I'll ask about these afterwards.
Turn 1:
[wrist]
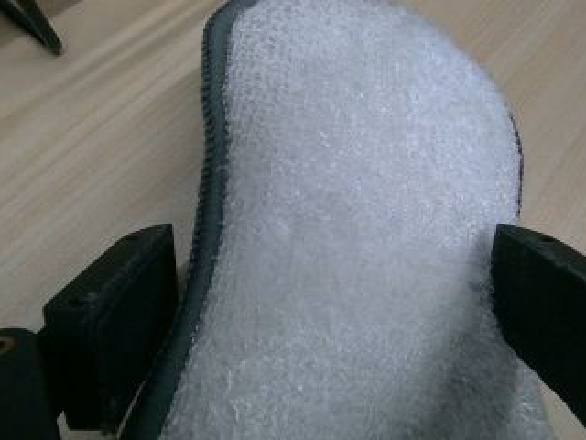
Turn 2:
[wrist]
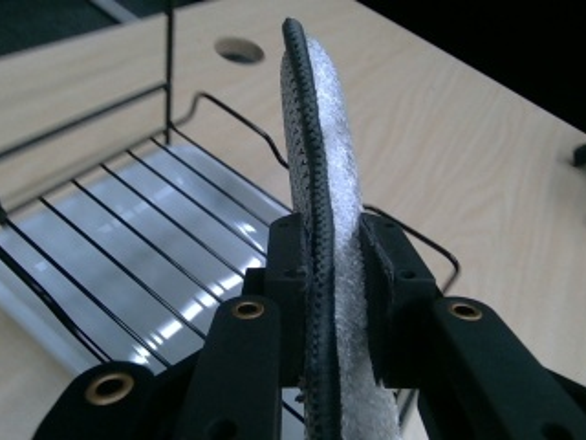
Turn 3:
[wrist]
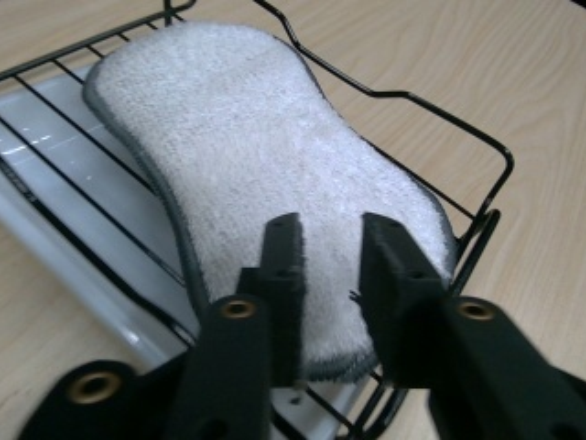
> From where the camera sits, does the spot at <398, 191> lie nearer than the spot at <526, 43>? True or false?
True.
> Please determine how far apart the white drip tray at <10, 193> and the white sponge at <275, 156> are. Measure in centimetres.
11.3 centimeters.
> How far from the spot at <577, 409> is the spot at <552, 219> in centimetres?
22.3 centimeters.
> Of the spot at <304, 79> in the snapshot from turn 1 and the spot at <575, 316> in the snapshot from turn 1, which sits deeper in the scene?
The spot at <304, 79> in the snapshot from turn 1.
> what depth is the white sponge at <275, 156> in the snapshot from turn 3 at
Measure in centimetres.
14.9 centimeters.
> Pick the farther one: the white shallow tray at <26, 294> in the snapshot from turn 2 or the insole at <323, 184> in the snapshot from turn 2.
The white shallow tray.
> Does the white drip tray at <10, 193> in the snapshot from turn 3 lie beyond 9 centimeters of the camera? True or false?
True.
